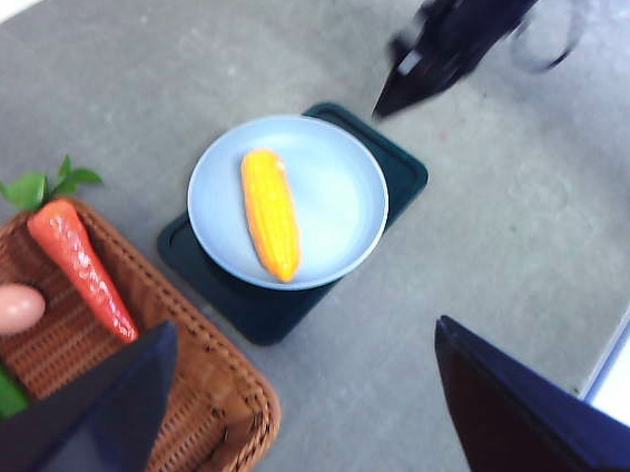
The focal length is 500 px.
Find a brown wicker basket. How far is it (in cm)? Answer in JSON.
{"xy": [78, 361], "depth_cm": 44.0}
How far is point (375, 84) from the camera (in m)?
0.636
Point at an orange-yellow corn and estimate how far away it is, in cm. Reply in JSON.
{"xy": [272, 214], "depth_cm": 49.1}
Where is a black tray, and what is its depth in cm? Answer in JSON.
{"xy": [267, 316], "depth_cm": 47.4}
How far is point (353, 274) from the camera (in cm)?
50.4
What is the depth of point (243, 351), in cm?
46.1
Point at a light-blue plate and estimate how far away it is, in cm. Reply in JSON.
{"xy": [344, 182], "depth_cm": 55.3}
